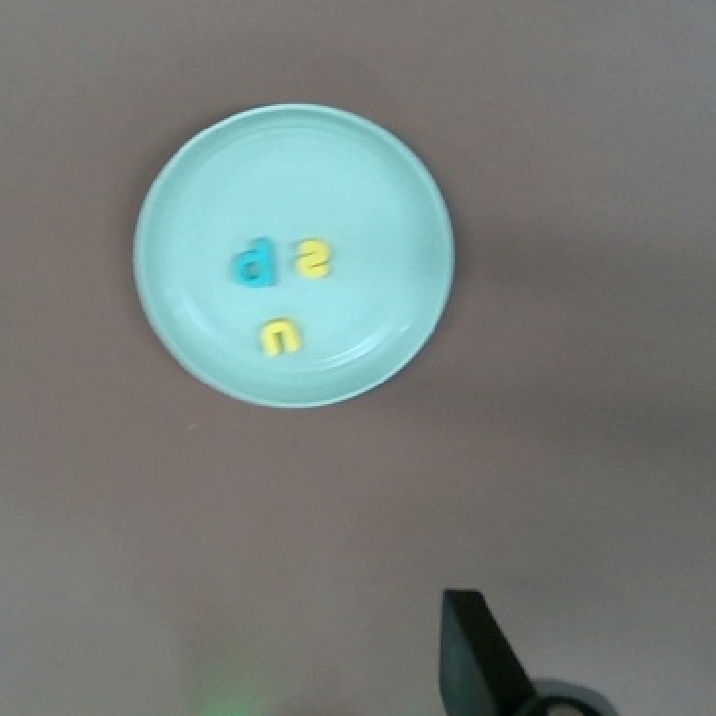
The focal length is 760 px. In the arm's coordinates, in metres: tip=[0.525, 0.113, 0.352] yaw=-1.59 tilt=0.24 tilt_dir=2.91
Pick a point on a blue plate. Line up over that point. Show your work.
Blue plate: at (295, 238)
Going straight down, the gripper lands at: (279, 239)
Offset right in the picture ≈ 0.010 m
Offset up in the picture ≈ 0.000 m
Picture right, in the arm's axes = (cos(yaw), sin(yaw)) = (cos(-1.59), sin(-1.59)) = (-0.019, -1.000)
Picture up, in the arm's axes = (-sin(yaw), cos(yaw)) = (1.000, -0.019)
Move = offset right × picture right + offset up × picture up = 0.010 × (-0.019, -1.000) + 0.000 × (1.000, -0.019) = (0.000, -0.010) m
New position = tip + move = (0.525, 0.113) + (0.000, -0.010) = (0.525, 0.103) m
Length of the move = √(0.000² + (-0.010)²) = 0.010 m
Lined up already (within 0.02 m)? 0.010 < 0.02, so yes
